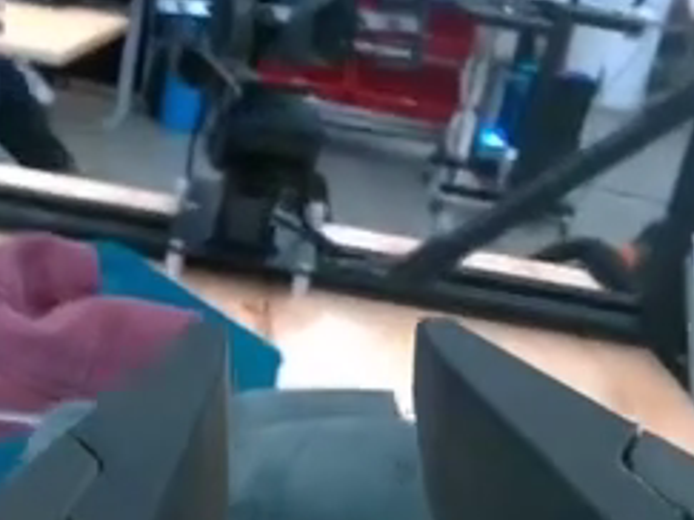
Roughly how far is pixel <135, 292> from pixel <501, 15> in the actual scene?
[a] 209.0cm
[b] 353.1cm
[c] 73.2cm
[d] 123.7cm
[b]
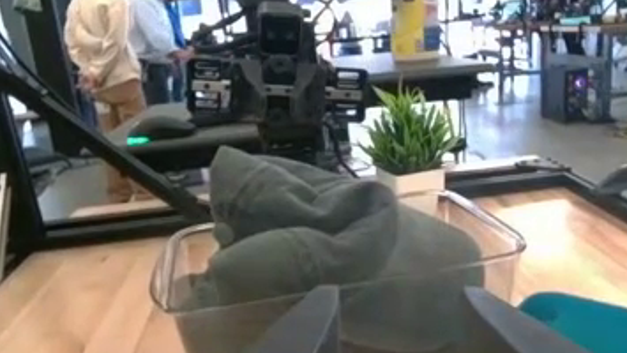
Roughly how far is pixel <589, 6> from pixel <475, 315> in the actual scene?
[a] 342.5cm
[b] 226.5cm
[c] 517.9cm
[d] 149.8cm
[c]
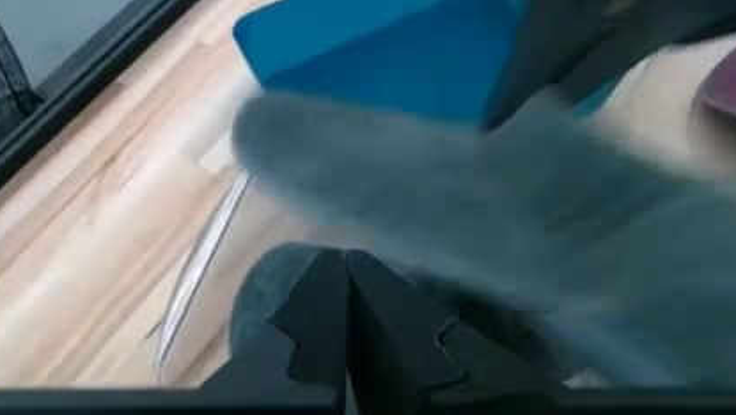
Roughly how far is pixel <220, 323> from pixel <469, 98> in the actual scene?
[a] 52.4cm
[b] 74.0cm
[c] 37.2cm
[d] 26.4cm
[d]
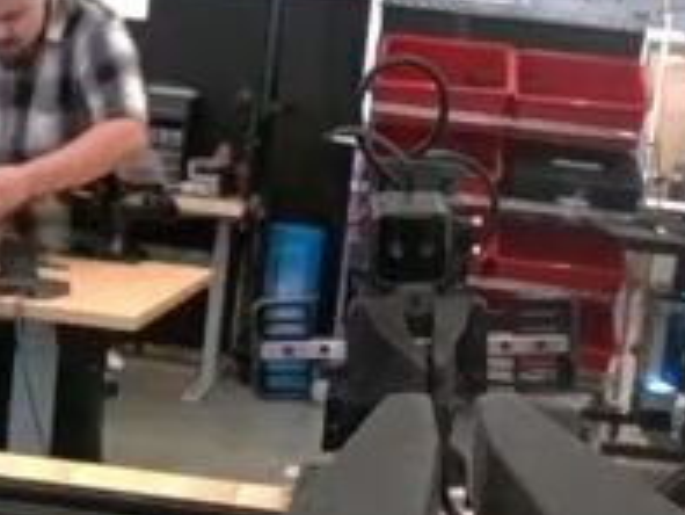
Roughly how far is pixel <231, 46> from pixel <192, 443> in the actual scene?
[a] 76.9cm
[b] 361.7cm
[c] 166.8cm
[c]
